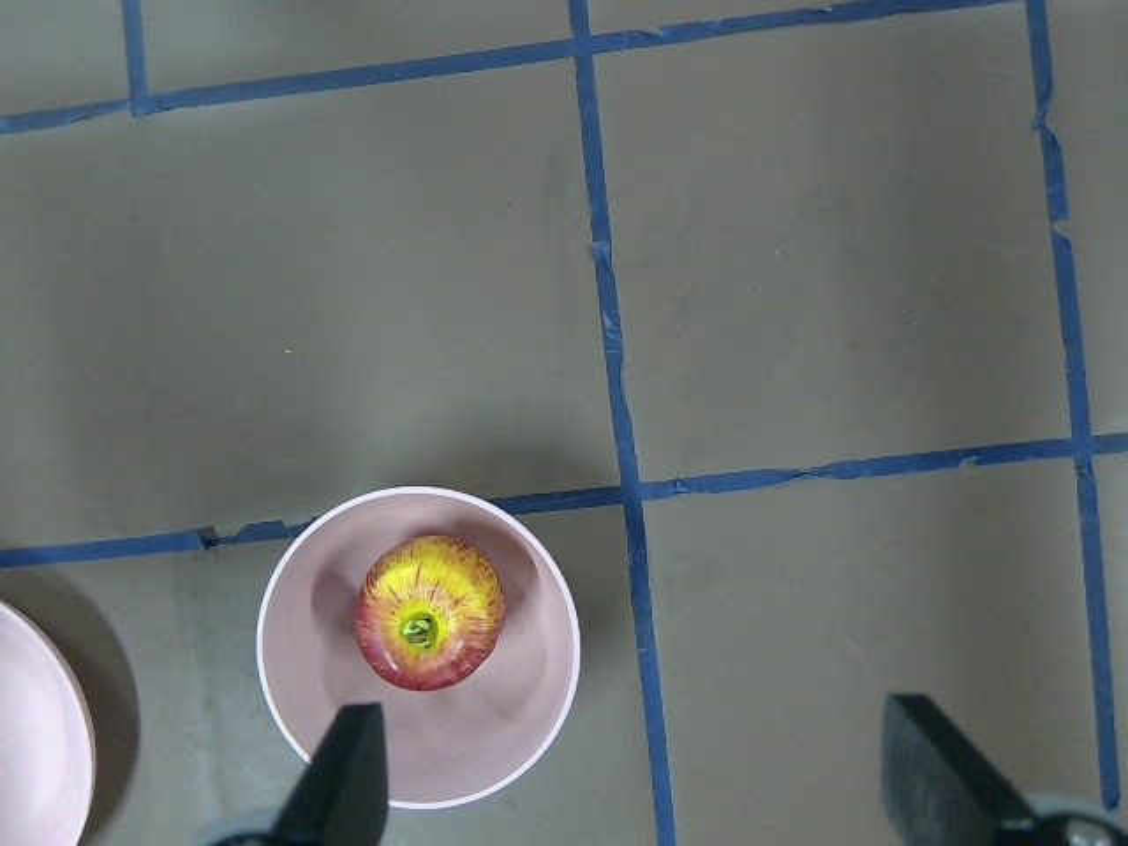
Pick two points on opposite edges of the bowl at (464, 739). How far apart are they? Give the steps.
Real span ≈ 14.8 cm
Opposite edges: (277, 568), (562, 719)
Span in the image = √((562 - 277)² + (719 - 568)²) = 323 px
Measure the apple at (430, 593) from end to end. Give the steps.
Real span ≈ 7.1 cm
Opposite edges: (430, 536), (430, 690)
Span in the image = 690 - 536 = 154 px
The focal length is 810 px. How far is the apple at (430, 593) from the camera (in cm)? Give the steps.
Distance from the camera = focal length · real span / span in the image = 810 · 7.1 / 154 = 37.3 cm
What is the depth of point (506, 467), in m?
0.440
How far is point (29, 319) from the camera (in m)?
0.448
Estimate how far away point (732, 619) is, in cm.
43.6
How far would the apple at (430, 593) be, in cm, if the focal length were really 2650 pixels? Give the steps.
Distance from the camera = focal length · real span / span in the image = 2650 · 7.1 / 154 = 122.2 cm
